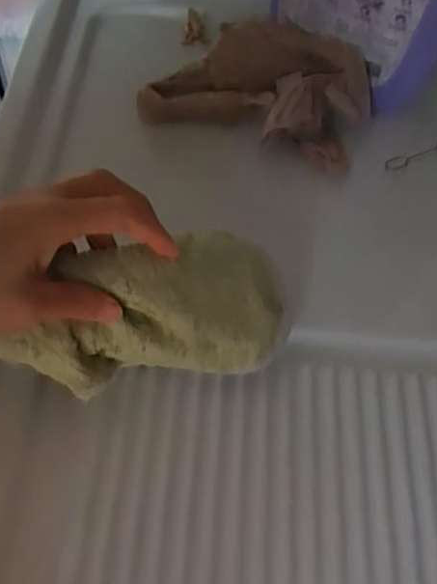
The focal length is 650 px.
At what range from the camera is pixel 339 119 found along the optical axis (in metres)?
0.55

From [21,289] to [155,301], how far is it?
76mm

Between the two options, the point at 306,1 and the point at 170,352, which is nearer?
the point at 170,352

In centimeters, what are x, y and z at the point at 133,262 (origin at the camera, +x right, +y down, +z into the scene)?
(-4.8, -1.7, 36.7)

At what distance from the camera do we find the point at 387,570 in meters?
0.42

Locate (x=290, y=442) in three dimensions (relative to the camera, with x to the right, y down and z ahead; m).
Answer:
(0.050, 0.105, 0.448)

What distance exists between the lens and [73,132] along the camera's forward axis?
35.83 inches

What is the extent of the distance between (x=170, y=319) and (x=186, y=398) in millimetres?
84

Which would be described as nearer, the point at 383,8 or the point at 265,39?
the point at 383,8

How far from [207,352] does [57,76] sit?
0.59m

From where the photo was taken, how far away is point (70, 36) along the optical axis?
2.478ft

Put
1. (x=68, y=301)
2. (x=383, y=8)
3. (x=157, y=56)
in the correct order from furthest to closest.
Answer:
(x=157, y=56), (x=383, y=8), (x=68, y=301)

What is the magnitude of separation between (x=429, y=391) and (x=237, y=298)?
0.502ft

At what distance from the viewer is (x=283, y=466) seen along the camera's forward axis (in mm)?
447

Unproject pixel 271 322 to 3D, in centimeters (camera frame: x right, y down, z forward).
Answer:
(3.3, 1.9, 40.3)

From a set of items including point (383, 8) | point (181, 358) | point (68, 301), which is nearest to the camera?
point (68, 301)

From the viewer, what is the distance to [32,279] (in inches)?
13.03

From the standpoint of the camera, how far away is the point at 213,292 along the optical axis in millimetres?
393

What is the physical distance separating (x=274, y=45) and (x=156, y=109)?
11.8 cm

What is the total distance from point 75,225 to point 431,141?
1.193ft

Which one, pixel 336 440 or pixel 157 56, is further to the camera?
pixel 157 56

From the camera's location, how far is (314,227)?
0.64 meters

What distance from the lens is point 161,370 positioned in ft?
1.41
